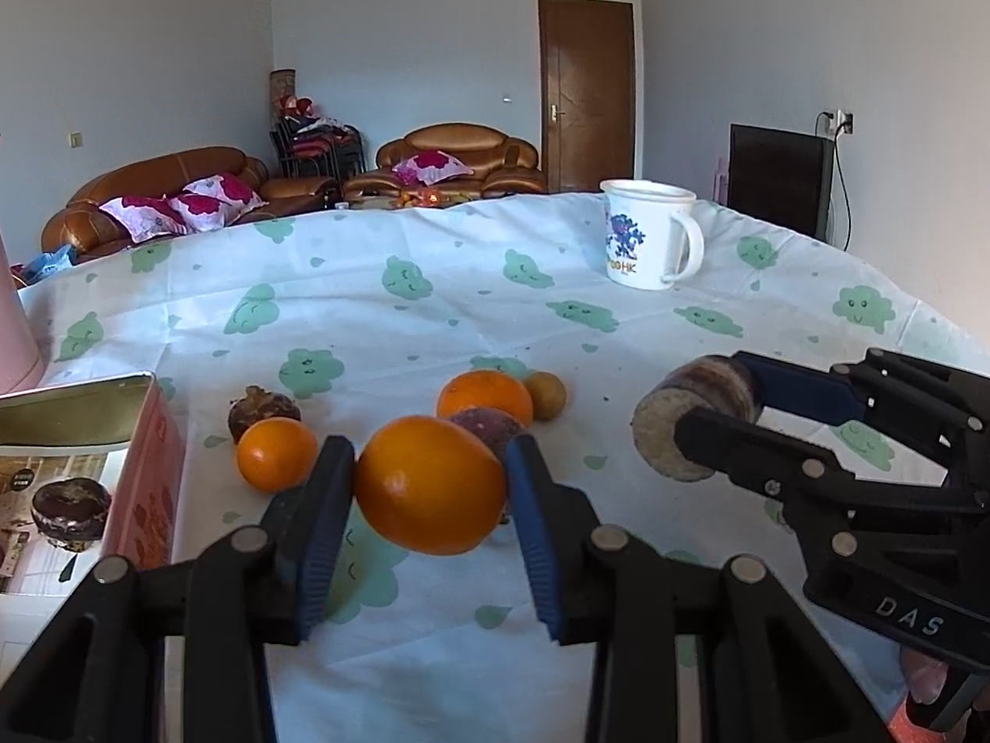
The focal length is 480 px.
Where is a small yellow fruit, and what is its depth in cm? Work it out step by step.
Position in the image: (549, 391)
Edge pixels: (540, 371), (555, 417)
Size in pixels = √((555 - 540)² + (417 - 371)²) = 48 px
Actual size ≈ 2.6 cm
Distance from the camera = focal length × actual size / size in pixels = 480 × 2.6 / 48 = 26.0 cm
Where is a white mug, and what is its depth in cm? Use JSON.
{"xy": [652, 225], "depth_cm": 39.8}
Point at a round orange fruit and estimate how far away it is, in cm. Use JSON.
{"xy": [432, 489], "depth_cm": 10.5}
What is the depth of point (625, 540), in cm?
7.4
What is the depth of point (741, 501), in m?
0.18
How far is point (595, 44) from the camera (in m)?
3.56
